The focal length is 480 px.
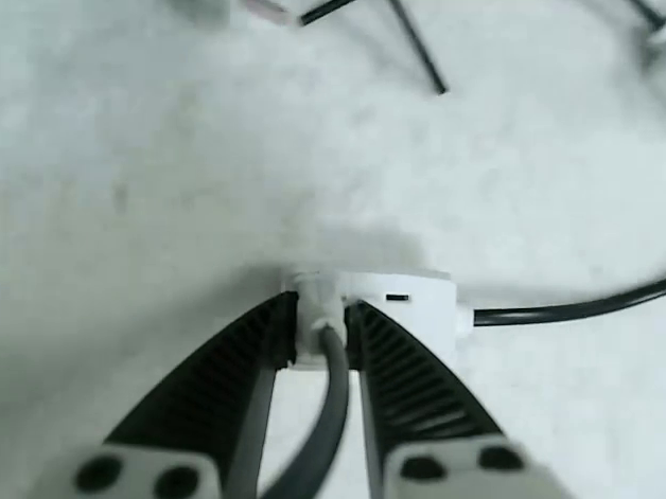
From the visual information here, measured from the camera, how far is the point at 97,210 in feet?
0.47

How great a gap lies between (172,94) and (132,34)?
0.88 inches

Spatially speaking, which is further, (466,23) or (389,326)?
(466,23)

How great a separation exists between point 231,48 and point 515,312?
0.12 metres

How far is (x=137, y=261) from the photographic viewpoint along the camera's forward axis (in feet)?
0.48

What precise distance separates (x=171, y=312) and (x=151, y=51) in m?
0.08

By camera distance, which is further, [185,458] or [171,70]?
[171,70]

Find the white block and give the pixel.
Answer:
(406, 318)

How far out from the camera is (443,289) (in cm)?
14.0

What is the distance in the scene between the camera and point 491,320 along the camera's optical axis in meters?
0.16

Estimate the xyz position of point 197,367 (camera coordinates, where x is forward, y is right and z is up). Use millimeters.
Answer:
(102, -29, -25)

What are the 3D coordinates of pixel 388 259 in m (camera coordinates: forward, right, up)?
(0.155, 0.018, -0.003)

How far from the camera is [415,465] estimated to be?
3.04 inches

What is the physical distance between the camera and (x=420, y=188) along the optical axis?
0.517 feet

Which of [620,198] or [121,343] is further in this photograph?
[620,198]

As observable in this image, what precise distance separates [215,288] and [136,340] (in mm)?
28

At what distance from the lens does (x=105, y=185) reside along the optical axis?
0.476 ft

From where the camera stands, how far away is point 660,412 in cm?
16.4
